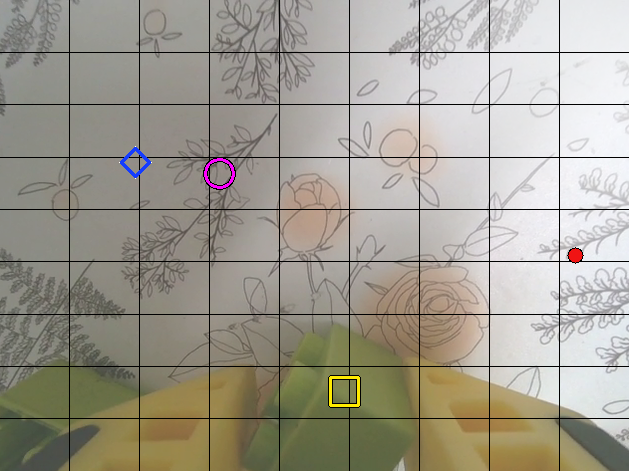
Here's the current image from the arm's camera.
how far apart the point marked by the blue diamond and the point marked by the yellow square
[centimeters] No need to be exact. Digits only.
7
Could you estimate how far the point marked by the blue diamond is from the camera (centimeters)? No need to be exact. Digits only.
10
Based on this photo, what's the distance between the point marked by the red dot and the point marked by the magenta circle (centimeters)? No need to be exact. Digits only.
9
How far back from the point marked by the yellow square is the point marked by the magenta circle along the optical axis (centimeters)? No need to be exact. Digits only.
3
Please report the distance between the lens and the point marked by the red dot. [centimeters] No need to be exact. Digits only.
9
